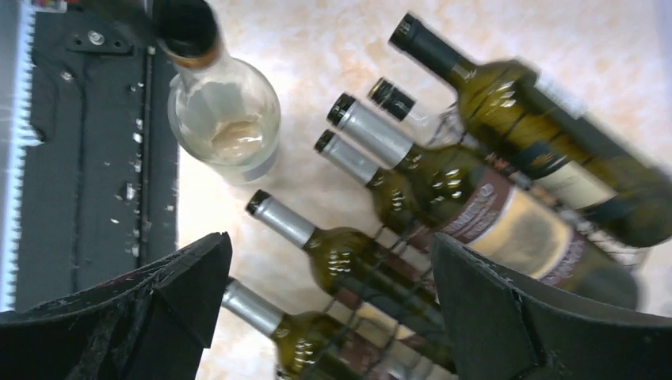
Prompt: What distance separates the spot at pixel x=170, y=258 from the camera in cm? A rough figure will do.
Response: 11

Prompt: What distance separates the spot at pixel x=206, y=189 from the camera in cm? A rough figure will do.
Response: 40

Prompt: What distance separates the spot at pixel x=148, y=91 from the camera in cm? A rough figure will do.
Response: 40

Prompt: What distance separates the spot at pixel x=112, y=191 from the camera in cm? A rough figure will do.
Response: 38

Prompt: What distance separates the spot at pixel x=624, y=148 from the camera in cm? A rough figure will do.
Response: 28

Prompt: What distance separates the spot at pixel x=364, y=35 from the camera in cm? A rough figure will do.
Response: 45

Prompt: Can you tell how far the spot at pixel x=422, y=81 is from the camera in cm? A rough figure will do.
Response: 45

